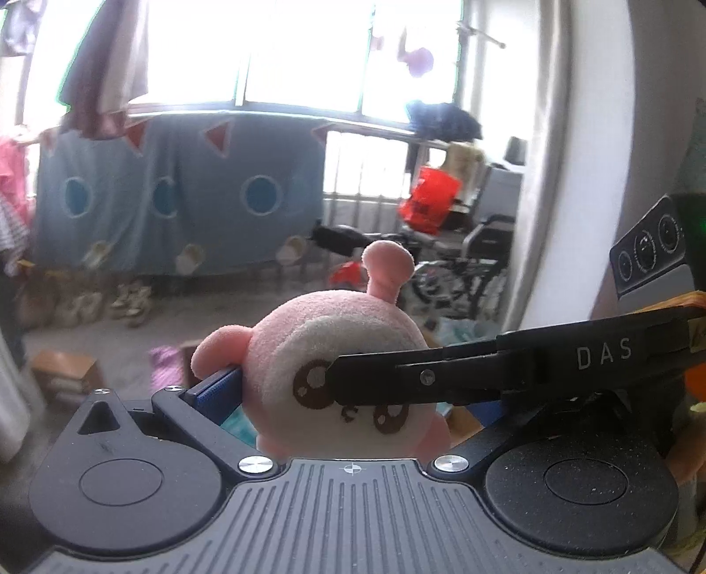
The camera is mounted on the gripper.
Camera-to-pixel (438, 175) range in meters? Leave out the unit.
1.41
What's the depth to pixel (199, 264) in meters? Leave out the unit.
1.61
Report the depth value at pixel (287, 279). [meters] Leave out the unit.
1.88
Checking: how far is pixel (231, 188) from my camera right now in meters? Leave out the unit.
1.52
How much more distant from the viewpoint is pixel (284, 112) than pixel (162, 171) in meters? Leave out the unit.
0.21
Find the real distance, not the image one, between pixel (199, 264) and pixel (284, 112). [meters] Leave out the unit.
0.92
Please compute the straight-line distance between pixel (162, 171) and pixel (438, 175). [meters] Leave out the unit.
1.32
